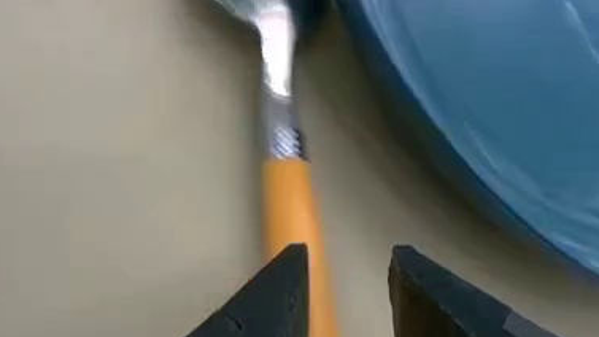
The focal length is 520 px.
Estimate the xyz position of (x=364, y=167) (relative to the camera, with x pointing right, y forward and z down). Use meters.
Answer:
(0.021, 0.167, 0.000)

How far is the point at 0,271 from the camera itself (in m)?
0.114

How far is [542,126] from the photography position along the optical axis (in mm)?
201

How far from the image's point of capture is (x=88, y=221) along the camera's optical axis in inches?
4.95

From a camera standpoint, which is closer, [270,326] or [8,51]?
[270,326]

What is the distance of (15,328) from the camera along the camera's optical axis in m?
0.112

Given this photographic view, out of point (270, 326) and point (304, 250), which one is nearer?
point (270, 326)

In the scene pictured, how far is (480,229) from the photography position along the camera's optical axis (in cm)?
17.8

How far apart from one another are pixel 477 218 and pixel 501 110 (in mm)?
45

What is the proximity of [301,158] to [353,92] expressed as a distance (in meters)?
0.041

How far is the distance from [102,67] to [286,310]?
96mm

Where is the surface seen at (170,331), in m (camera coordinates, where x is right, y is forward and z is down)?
(-0.032, 0.126, 0.040)

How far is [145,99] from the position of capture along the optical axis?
141 mm

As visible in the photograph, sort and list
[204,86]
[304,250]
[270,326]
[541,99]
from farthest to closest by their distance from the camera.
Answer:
[541,99], [204,86], [304,250], [270,326]

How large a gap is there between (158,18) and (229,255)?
72 mm

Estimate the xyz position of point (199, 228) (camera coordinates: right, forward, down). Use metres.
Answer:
(-0.027, 0.137, 0.016)

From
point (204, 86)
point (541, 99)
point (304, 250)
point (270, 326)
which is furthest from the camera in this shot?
point (541, 99)

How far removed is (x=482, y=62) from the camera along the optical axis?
0.199 metres

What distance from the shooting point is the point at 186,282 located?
0.131m

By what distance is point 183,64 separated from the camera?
0.149 metres

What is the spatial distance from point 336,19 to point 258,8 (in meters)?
0.035

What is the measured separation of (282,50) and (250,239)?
2.22 inches
